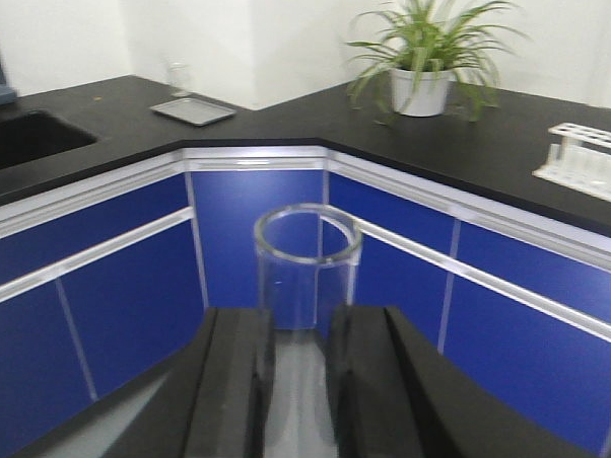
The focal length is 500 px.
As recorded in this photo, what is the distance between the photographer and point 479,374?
124.3 centimetres

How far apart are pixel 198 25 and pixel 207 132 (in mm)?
398

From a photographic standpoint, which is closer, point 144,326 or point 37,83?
point 144,326

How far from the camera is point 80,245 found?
1192 mm

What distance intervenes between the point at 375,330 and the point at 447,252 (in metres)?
1.117

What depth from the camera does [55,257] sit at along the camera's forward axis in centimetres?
115.7

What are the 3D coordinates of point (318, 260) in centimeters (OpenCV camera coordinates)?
(0.2, 0.6, 9.0)

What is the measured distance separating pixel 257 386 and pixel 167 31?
171.5cm

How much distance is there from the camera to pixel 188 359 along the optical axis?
0.098 m

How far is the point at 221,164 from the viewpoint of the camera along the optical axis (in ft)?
4.380

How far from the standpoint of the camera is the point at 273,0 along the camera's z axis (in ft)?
4.514

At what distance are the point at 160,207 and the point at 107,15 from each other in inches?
33.94

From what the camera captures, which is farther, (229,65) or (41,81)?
(41,81)

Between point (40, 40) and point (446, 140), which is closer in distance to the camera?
point (446, 140)

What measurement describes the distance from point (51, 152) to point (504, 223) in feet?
4.272

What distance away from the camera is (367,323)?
109 millimetres

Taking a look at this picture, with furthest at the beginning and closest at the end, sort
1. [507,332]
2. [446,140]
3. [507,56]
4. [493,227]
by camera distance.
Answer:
[507,56] > [446,140] > [507,332] > [493,227]

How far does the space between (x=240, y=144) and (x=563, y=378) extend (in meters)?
0.920

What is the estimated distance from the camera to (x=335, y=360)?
97 mm

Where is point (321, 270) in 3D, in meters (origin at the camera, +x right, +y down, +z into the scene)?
(0.003, 0.007, 0.091)

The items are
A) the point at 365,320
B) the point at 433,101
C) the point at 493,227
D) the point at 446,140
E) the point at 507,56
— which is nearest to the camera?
the point at 365,320

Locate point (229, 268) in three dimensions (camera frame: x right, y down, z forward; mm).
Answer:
(-228, 118, 1513)

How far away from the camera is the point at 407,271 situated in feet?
4.216
